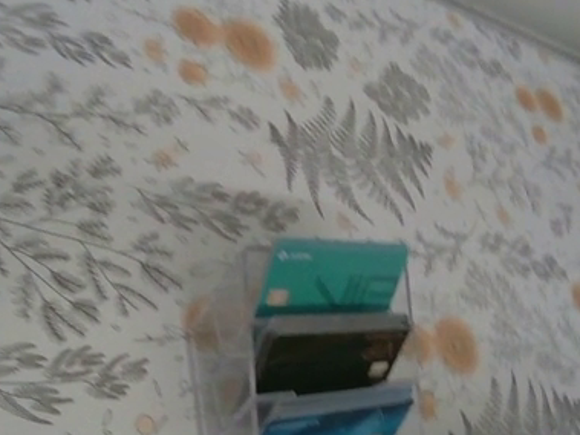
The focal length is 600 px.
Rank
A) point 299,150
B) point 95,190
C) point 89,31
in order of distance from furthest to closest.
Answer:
point 299,150, point 89,31, point 95,190

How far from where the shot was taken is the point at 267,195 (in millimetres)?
378

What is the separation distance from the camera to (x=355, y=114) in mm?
458

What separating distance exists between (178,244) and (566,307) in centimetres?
35.1

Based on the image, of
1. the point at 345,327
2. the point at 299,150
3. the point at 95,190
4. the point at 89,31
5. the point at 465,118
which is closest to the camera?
the point at 345,327

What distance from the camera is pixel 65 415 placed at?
0.259m

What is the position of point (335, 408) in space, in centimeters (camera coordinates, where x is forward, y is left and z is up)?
(28.1, -2.2, -9.0)

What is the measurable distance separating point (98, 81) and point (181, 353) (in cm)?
16.1

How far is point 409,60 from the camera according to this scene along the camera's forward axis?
1.725 feet

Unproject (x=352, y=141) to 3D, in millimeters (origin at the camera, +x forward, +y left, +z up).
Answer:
(443, -44, 54)

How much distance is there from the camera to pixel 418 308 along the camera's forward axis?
1.356 feet

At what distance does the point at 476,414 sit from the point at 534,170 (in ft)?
0.845

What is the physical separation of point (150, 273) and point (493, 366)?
26.0 centimetres

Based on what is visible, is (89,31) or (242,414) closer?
(242,414)

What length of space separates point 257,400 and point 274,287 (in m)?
0.052

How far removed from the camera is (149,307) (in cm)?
30.3

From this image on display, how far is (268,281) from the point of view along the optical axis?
0.906ft

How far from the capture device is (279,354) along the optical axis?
0.271m

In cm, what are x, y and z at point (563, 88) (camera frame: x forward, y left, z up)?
(67.0, -28.9, 13.6)

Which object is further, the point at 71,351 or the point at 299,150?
the point at 299,150

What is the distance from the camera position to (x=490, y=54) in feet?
2.001

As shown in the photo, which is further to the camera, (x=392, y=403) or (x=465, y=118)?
(x=465, y=118)

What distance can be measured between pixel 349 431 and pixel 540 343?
0.244 metres
